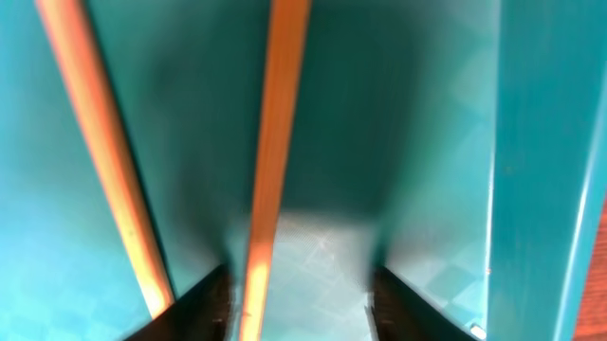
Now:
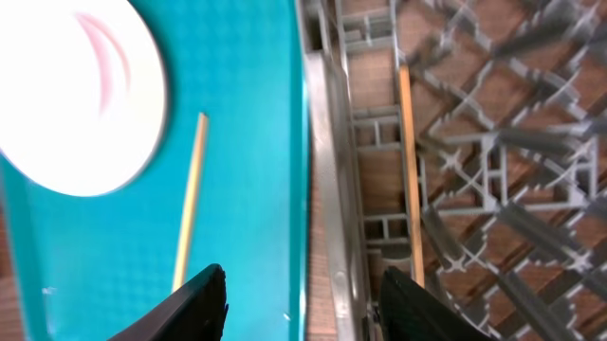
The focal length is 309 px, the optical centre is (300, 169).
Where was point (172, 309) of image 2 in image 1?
on the gripper
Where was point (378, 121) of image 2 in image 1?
out of view
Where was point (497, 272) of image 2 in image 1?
out of view
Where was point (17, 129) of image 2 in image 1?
out of view
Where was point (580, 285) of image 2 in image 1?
out of view
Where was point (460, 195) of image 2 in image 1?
out of view
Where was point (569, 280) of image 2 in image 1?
out of view
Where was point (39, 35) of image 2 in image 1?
out of view
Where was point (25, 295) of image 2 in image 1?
out of view
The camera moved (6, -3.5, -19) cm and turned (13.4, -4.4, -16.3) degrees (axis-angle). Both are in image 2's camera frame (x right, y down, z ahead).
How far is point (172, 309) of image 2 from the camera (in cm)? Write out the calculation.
Same point in image 1: it moves with the camera, so can't triangulate
Estimated depth ≈ 6.5 cm
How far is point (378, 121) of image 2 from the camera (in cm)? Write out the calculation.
Same point in image 1: out of view, so can't triangulate
Estimated depth ≈ 22.5 cm
